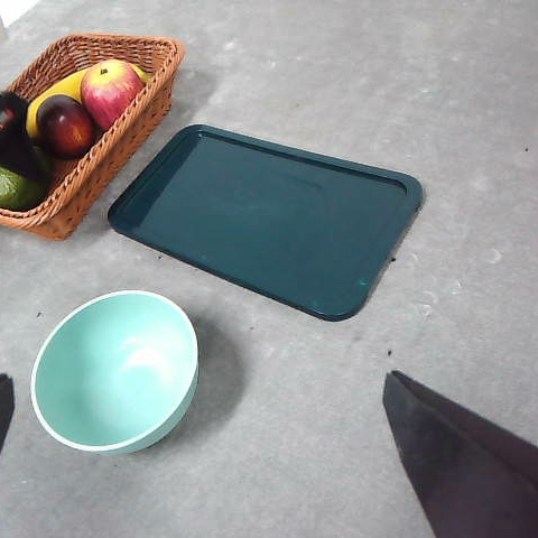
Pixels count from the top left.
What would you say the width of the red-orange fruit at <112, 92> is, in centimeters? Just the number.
7
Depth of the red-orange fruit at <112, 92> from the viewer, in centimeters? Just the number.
54
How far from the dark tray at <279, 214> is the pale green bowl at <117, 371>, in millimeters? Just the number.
202
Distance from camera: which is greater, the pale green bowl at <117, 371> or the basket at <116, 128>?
basket
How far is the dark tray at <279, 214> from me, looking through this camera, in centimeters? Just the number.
47
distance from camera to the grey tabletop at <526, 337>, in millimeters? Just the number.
351
